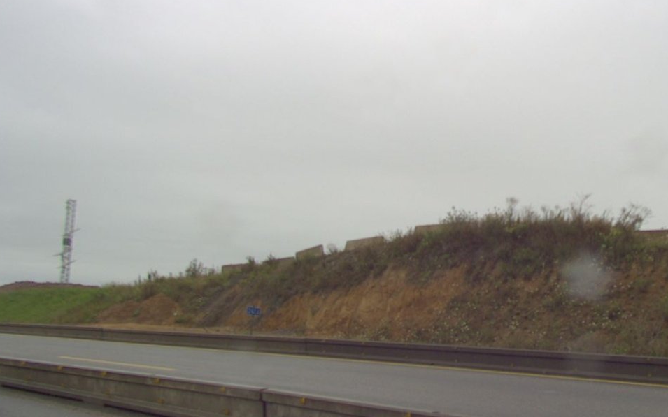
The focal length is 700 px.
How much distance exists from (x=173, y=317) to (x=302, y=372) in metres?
26.9

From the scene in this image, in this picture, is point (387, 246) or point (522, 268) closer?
point (522, 268)

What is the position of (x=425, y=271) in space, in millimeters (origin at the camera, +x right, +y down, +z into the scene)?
(3396, 2241, 25542)

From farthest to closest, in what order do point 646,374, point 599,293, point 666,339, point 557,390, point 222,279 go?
point 222,279 > point 599,293 > point 666,339 > point 646,374 > point 557,390

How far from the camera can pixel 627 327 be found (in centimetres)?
1753

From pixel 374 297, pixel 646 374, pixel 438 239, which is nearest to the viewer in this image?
pixel 646 374

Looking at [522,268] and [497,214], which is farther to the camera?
[497,214]

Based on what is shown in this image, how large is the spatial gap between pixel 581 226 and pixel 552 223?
147 cm

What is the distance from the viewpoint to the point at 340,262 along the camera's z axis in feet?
110

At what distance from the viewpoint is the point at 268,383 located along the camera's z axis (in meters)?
12.6

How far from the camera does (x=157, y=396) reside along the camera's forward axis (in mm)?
9274

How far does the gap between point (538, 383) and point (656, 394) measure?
2315mm

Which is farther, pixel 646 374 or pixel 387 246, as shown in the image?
pixel 387 246

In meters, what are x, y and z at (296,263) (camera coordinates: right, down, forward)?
(-1.98, 2.92, 38.74)

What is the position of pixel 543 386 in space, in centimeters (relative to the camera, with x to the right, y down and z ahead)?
(354, 291, 1123)

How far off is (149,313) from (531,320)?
26816 mm

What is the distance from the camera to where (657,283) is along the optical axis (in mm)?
18339

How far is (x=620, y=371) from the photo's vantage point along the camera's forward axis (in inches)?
468

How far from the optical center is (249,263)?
1732 inches

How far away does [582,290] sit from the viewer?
19648 millimetres

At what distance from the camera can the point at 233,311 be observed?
39621mm

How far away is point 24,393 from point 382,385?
236 inches

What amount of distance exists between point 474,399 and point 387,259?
18899 mm
